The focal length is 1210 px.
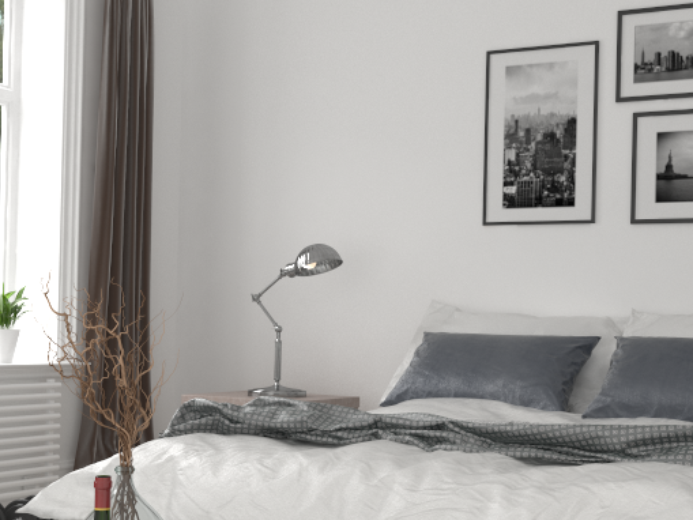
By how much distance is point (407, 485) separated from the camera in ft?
10.4

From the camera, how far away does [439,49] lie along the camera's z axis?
19.0 feet

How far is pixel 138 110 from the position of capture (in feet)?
20.0

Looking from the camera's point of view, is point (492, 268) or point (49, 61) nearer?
point (492, 268)

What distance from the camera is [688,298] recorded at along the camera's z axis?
5.08 m

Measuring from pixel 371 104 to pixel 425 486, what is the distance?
3.14m

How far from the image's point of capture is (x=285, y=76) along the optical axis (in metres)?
6.23

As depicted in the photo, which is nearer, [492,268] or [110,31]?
[492,268]

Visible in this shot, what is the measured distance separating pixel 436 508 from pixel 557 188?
105 inches

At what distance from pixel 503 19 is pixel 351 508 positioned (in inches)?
122

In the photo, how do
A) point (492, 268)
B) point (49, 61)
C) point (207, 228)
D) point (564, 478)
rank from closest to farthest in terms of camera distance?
1. point (564, 478)
2. point (492, 268)
3. point (49, 61)
4. point (207, 228)

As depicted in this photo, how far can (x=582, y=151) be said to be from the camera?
17.6 ft

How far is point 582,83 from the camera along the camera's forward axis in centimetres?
538

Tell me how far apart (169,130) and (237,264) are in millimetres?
817

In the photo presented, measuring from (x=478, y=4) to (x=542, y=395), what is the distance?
2.00 meters

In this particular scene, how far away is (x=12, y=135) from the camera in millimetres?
5989

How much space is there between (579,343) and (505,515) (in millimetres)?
2050

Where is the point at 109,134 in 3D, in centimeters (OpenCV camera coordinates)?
(-114, -61, 596)

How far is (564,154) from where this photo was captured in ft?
17.7

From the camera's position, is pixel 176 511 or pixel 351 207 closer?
pixel 176 511

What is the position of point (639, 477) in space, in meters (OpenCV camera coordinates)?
(0.73, 0.54, 2.97)

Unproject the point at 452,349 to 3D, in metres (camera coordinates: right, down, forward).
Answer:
(0.45, 0.37, 5.03)

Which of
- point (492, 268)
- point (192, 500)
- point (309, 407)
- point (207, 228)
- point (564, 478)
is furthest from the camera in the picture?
point (207, 228)
